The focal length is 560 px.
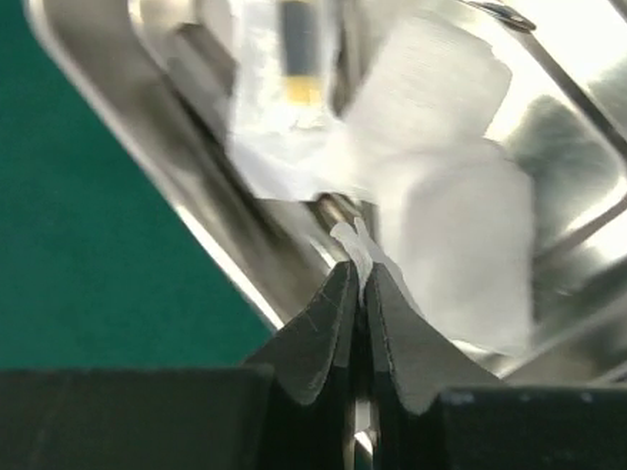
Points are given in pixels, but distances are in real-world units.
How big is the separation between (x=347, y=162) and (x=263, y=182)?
0.034 m

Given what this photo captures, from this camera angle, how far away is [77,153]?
27.1cm

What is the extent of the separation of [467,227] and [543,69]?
60 millimetres

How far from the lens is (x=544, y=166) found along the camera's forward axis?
0.625 feet

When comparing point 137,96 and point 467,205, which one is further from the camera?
point 137,96

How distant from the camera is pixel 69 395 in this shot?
0.116ft

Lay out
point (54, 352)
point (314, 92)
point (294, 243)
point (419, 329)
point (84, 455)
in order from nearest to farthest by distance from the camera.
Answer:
point (84, 455) → point (419, 329) → point (314, 92) → point (294, 243) → point (54, 352)

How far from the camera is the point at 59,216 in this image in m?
0.285

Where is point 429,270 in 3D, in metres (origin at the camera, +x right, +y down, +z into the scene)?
(0.040, 0.012, 0.193)

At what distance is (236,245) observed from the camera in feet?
0.690

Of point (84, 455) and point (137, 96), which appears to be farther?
point (137, 96)

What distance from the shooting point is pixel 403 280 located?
196 millimetres

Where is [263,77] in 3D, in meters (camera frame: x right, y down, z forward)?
(-0.019, -0.061, 0.216)

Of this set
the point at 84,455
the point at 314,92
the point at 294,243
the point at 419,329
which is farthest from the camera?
the point at 294,243

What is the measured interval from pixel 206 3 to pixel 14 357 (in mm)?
220

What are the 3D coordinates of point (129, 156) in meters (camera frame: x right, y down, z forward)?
(-0.082, -0.036, 0.259)

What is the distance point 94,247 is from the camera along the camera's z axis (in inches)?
11.03

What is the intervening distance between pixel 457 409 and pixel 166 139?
0.204 m

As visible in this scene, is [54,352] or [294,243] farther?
[54,352]

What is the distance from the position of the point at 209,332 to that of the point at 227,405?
23.5 centimetres

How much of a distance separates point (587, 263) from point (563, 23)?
8.4cm

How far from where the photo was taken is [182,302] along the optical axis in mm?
266

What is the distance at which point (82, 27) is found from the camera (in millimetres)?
214
